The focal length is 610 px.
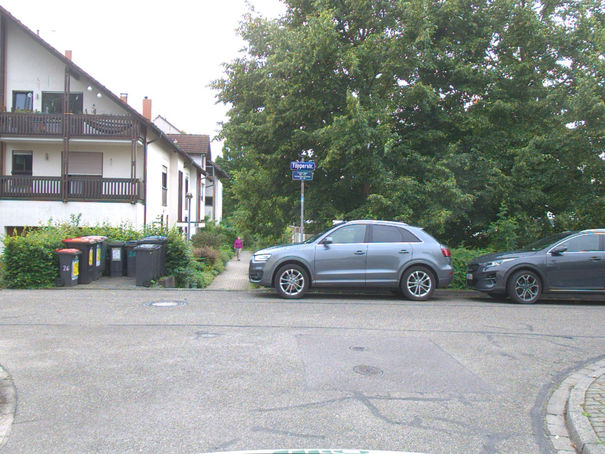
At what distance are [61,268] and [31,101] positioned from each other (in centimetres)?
1744

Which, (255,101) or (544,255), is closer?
(544,255)

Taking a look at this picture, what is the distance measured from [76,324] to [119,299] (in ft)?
9.39

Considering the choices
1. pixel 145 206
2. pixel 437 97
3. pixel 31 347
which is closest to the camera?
pixel 31 347

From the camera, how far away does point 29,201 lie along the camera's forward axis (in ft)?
91.7

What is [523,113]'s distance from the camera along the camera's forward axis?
17.9 m

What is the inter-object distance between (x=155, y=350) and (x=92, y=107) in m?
24.7

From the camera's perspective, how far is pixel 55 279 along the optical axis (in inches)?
575

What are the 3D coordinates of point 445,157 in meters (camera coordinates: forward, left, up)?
(16.28, -3.81, 1.76)

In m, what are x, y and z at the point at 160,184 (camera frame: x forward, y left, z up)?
(34.40, 8.07, 2.30)

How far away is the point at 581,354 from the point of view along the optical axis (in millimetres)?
7609

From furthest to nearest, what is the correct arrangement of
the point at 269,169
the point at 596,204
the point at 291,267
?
the point at 269,169 → the point at 596,204 → the point at 291,267

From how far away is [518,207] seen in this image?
16.4m

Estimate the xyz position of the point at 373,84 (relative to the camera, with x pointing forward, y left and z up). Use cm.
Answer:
(1780, -206, 396)

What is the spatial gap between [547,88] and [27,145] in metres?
23.4

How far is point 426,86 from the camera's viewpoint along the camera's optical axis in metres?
17.6

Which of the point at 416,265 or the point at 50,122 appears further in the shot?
the point at 50,122

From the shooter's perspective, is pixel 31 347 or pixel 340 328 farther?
pixel 340 328

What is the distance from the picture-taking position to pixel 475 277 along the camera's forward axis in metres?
13.0

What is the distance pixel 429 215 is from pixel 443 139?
4.77m

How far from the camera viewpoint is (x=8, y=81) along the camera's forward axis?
95.5 ft

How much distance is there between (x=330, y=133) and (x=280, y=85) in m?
1.87

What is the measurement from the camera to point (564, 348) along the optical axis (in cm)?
794
